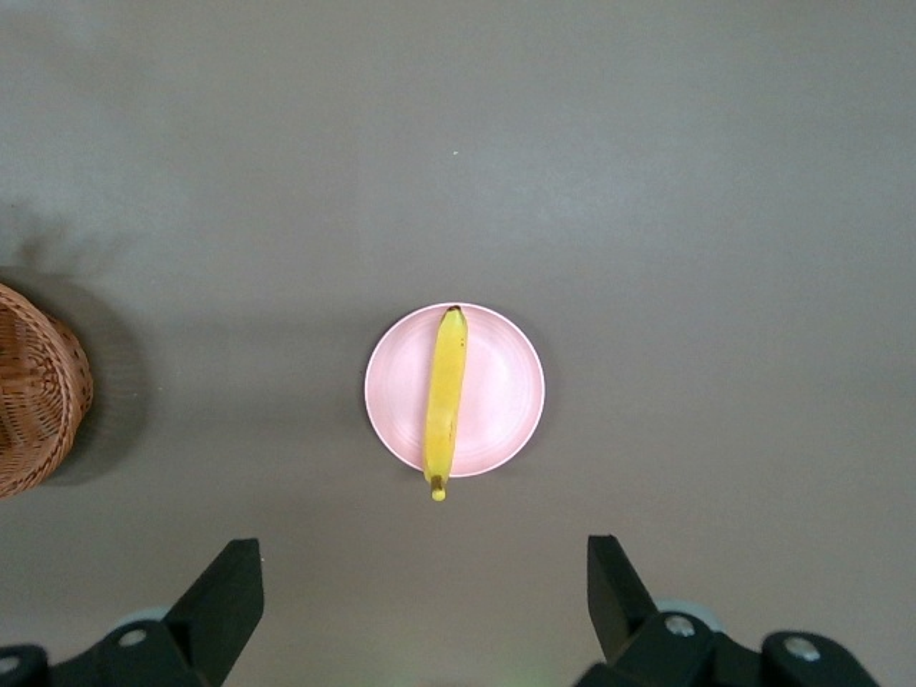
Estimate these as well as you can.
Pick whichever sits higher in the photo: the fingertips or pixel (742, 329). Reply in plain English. Pixel (742, 329) is higher in the photo.
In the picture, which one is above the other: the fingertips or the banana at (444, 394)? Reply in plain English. In the picture, the banana at (444, 394) is above the fingertips.
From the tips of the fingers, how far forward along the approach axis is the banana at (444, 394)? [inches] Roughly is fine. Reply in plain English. The gripper's remaining advance to be level with the banana at (444, 394) is 17 inches.
